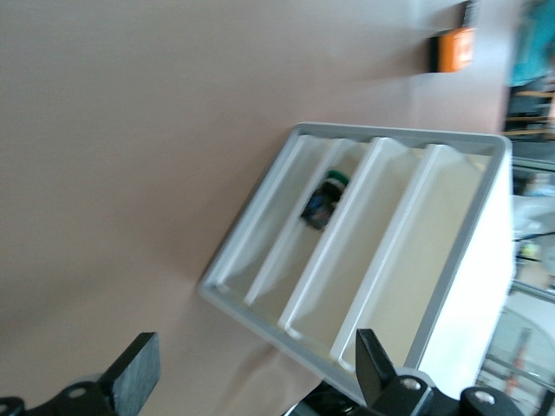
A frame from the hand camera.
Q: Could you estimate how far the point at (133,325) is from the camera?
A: around 40.7 cm
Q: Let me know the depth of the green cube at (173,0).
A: I can't answer that: there isn't a green cube in the photo.
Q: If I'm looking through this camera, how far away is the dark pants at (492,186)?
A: I can't see the dark pants here.
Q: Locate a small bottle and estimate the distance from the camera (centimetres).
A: (324,200), 44.8 cm
